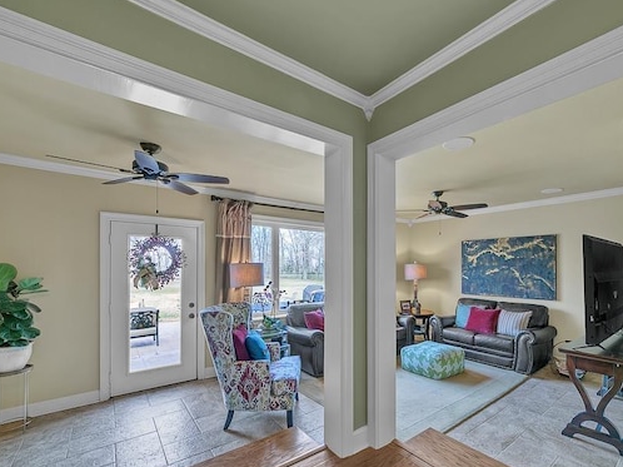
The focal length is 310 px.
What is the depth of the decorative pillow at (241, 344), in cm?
291.4
